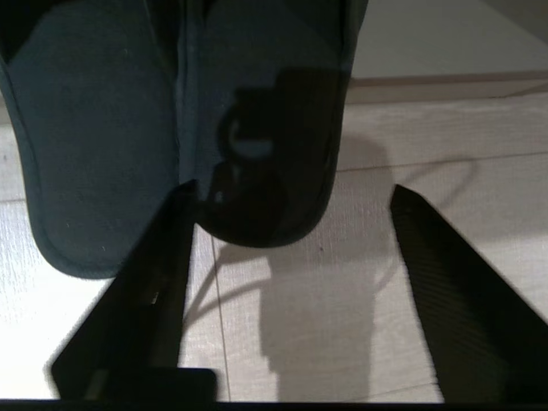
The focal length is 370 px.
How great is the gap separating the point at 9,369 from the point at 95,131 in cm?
19.5

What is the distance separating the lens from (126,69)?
0.18 metres

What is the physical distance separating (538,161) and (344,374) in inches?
9.99

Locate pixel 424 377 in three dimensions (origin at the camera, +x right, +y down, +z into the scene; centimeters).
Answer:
(13.0, 14.9, 31.8)

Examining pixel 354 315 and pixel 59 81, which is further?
pixel 354 315

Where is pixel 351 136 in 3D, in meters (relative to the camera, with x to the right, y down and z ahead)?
(0.061, -0.054, 0.290)

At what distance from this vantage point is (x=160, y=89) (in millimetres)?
181

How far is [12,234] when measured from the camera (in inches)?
9.73

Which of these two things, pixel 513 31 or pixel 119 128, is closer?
pixel 119 128

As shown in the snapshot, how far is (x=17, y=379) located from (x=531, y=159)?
447mm

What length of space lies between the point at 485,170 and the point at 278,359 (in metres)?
0.24

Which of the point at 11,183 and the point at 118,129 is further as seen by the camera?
the point at 11,183

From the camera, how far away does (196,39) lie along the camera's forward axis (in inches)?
7.15

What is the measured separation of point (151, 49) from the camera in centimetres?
18.0

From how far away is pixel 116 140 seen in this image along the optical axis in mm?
178

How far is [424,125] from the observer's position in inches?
11.91

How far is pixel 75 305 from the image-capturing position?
0.845 ft

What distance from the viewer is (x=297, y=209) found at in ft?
0.62

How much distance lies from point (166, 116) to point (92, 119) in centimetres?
3.5

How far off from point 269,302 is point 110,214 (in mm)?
150

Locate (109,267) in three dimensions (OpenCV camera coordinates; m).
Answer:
(-0.081, 0.031, 0.180)
